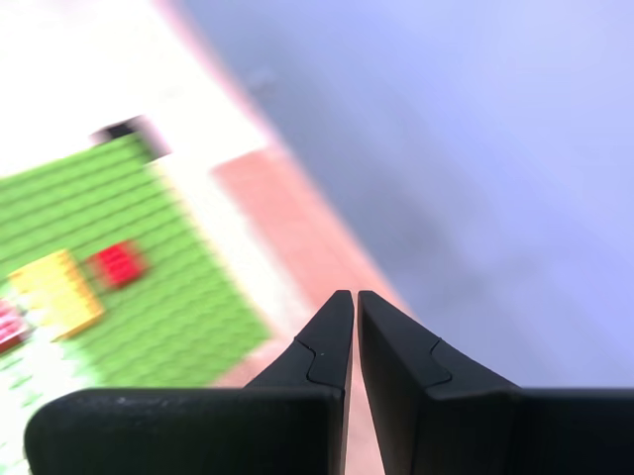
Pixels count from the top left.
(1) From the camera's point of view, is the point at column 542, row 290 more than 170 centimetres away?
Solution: no
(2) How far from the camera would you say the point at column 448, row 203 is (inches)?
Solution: It's 39 inches away.
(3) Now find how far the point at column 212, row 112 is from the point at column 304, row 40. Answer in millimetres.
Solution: My estimate is 748 millimetres.
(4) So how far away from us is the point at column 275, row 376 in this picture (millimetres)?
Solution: That's 62 millimetres.
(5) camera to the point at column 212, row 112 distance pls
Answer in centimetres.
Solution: 47 centimetres or so.
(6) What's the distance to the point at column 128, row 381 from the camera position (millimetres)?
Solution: Looks like 321 millimetres.
